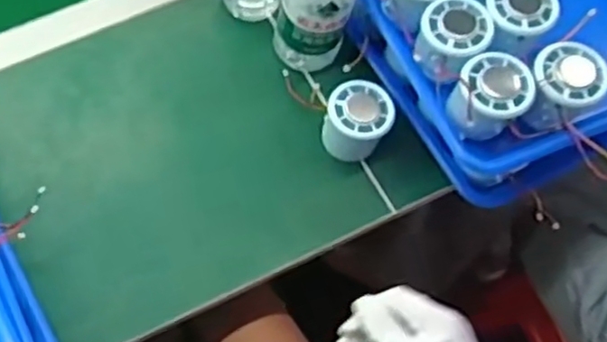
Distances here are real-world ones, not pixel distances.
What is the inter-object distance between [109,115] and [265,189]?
0.540 feet

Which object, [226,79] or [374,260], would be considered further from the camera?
[374,260]

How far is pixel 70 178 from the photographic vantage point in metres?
0.63

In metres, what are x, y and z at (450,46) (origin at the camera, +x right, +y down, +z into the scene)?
(0.114, -0.099, 0.593)

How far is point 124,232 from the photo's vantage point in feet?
2.06

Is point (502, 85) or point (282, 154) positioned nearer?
point (502, 85)

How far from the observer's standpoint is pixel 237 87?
0.70 meters

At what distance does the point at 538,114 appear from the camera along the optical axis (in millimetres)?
610

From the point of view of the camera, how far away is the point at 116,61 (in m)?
0.69

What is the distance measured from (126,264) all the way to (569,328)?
565 millimetres

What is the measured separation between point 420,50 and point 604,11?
224 mm

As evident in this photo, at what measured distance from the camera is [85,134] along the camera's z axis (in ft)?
2.13

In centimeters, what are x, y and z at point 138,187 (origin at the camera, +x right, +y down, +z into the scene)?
(-15.2, 1.5, 64.3)

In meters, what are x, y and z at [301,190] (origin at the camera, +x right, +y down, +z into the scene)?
(-0.004, 0.019, 0.679)

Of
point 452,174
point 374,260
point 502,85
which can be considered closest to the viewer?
point 502,85

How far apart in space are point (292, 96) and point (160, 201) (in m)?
0.16

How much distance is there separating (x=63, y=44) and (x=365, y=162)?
31.8 cm

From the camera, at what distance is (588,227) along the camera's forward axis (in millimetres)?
914

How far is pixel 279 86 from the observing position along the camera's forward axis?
69.4cm

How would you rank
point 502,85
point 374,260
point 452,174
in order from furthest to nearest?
point 374,260, point 452,174, point 502,85

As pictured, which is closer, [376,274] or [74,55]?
[74,55]

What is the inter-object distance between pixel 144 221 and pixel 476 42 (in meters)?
0.32

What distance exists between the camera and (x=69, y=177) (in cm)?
62.9
